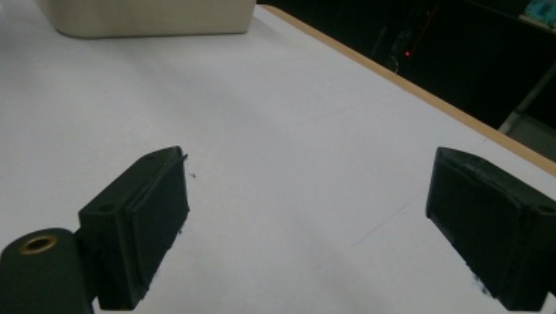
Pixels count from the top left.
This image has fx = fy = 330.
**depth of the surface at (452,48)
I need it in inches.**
65.0 in

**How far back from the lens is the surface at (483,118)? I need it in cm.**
148.4 cm

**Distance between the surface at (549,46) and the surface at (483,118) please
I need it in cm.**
66.3 cm

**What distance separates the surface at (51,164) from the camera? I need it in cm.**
20.4 cm

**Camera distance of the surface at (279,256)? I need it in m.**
0.190 m

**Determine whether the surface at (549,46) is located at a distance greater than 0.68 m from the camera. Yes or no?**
yes

